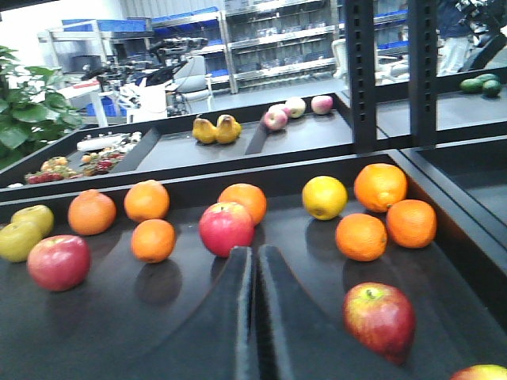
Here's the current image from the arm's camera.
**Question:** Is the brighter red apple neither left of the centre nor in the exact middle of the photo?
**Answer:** Yes

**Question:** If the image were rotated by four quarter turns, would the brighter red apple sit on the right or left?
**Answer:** Right

